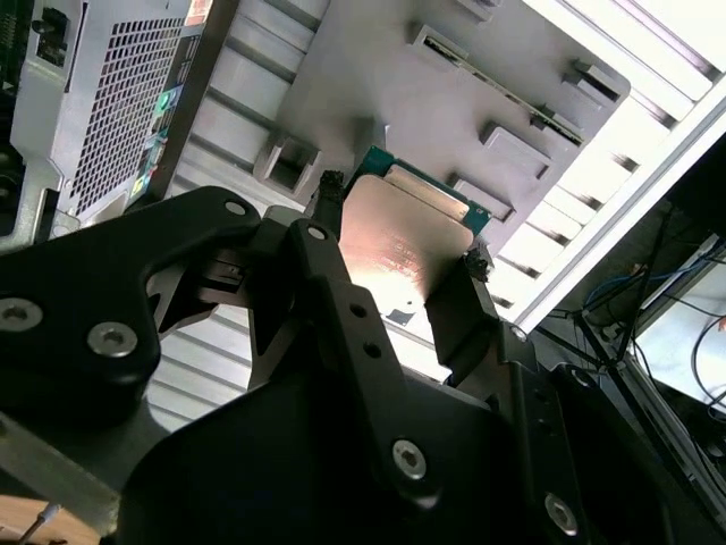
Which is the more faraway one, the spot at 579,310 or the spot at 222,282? The spot at 579,310
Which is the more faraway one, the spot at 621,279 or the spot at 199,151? The spot at 621,279
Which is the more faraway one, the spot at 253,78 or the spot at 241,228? The spot at 253,78
